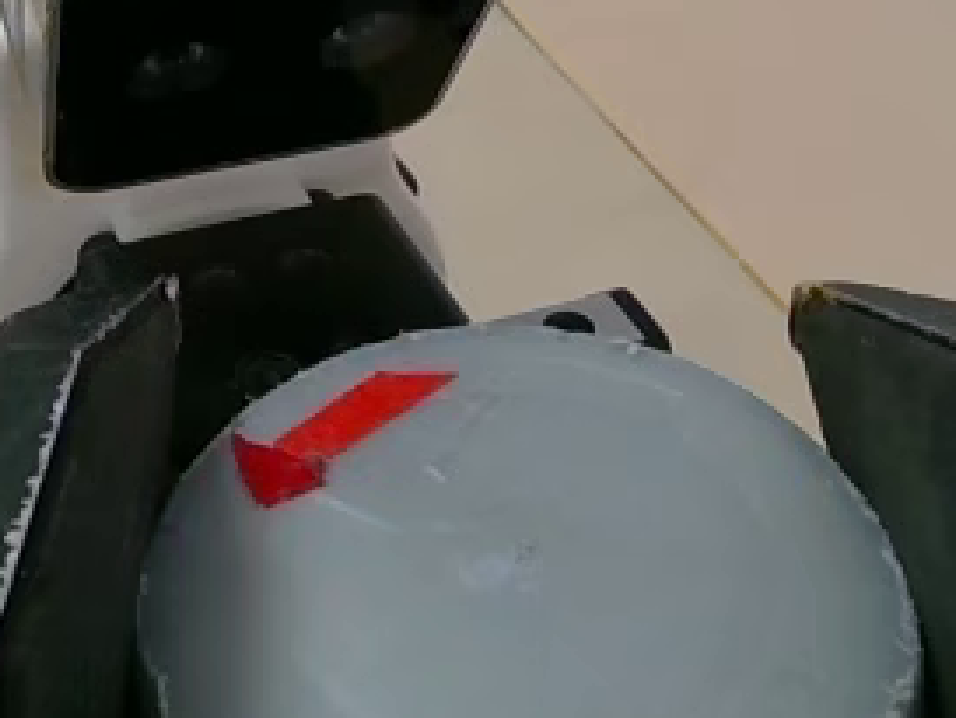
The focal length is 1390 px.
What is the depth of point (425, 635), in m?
0.077
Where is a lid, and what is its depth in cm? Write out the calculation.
Position in the image: (527, 642)
Edge pixels: (136, 621), (918, 686)
Apparent size = √((918 − 136)² + (686 − 621)²) = 785 px
Actual size ≈ 4.4 cm
Depth = focal length × actual size / apparent size = 1390 × 4.4 / 785 = 7.8 cm
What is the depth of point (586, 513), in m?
0.085
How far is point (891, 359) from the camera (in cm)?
8.8
